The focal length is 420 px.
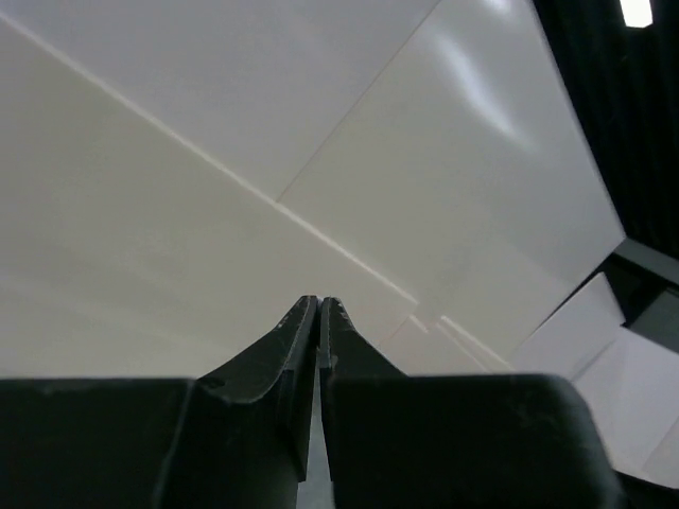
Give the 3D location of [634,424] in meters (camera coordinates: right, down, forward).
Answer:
(1.062, 0.575, 1.431)

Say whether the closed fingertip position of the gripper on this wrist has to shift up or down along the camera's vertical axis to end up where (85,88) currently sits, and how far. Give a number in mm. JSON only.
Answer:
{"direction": "up", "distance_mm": 253}

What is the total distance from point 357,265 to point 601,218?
0.796 metres

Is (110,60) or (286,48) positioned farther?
(286,48)

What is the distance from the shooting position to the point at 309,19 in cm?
67.6

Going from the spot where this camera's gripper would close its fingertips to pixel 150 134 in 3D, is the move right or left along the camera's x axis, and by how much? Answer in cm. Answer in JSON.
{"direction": "left", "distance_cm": 27.0}

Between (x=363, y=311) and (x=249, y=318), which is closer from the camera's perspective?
(x=249, y=318)

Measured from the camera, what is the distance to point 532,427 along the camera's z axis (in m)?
0.031

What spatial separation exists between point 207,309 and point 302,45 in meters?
0.517

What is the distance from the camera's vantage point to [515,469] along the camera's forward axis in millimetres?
30

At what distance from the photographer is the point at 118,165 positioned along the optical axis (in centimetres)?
62.1

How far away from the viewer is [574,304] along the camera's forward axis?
1.348 m

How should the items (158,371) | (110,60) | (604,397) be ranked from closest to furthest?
(110,60) → (158,371) → (604,397)

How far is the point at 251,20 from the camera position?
25.37 inches

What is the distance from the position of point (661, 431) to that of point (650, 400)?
0.326ft

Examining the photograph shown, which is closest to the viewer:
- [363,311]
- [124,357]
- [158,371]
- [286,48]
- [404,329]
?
[286,48]

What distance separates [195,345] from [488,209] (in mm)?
751

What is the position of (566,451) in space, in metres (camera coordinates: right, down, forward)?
(0.017, 0.014, 0.030)

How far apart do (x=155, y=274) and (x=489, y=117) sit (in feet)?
2.455

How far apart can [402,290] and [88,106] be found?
0.753 m

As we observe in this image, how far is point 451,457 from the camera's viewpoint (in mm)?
30

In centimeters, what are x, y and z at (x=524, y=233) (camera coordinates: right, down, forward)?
(52.0, -7.2, 110.9)

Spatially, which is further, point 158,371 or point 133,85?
point 158,371

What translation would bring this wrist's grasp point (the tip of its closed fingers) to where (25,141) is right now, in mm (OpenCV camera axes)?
(-410, -178, 405)

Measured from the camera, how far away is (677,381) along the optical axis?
1434 millimetres

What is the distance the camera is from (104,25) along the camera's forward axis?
1.889 ft

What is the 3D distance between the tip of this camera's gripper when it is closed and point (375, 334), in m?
0.951
